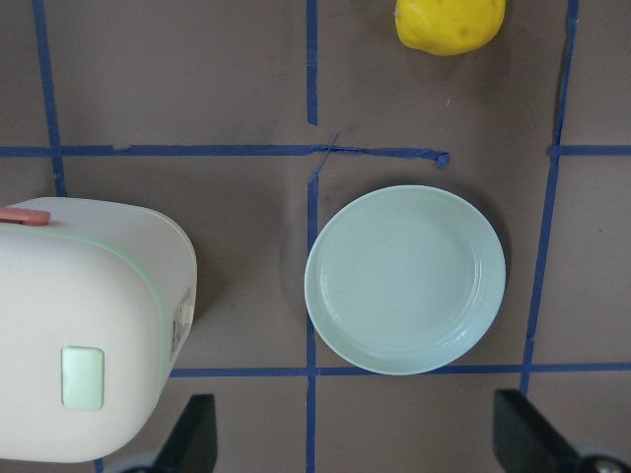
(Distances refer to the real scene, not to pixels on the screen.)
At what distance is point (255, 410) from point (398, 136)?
334mm

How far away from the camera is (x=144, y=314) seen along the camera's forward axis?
0.299 m

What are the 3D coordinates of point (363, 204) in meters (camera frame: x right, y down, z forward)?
(0.040, -0.028, 0.436)

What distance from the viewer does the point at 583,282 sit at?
0.482 meters

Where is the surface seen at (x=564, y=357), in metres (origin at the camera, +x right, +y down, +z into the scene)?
(0.269, 0.137, 0.504)

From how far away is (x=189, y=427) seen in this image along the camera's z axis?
123mm

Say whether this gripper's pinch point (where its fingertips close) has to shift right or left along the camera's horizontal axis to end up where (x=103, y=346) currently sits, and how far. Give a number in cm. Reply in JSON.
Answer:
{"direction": "left", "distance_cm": 14.9}

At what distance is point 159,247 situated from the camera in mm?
359

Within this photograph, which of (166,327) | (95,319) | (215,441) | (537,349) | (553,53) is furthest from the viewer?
(537,349)

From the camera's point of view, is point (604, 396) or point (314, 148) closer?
point (314, 148)

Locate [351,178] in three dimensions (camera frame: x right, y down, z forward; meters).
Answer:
(0.029, -0.054, 0.448)

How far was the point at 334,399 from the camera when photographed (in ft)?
1.669

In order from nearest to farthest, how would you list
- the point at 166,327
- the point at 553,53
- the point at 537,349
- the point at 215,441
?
1. the point at 215,441
2. the point at 166,327
3. the point at 553,53
4. the point at 537,349

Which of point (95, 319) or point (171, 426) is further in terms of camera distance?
point (171, 426)

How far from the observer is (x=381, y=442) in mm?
525

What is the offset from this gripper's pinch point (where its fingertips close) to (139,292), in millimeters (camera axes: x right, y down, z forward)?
(-130, -21, 139)

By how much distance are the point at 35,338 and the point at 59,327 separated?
17mm

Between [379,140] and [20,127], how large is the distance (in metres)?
0.339

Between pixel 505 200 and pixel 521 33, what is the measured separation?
15.7 centimetres

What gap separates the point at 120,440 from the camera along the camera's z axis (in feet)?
1.016

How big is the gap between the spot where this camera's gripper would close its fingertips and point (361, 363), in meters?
0.324

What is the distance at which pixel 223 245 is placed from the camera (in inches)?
18.14

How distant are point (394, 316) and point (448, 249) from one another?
89mm

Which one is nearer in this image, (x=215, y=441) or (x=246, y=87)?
(x=215, y=441)

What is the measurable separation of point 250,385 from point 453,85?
1.228ft

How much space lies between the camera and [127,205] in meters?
0.418

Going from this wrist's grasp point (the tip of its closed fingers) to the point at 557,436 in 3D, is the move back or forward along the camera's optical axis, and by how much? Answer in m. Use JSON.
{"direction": "back", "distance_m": 0.043}
